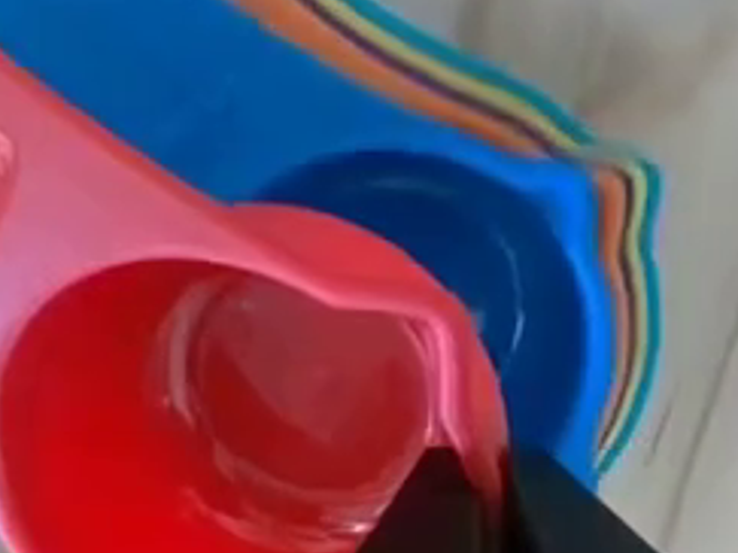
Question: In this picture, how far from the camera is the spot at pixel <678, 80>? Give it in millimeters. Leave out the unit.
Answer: 200

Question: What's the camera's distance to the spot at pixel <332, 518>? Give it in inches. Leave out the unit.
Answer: 5.1

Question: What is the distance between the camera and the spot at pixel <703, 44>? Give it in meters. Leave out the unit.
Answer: 0.198

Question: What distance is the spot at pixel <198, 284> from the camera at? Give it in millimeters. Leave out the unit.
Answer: 128

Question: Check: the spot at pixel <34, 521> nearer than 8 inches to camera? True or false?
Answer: True.

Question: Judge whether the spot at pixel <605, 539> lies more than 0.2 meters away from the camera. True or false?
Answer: False.

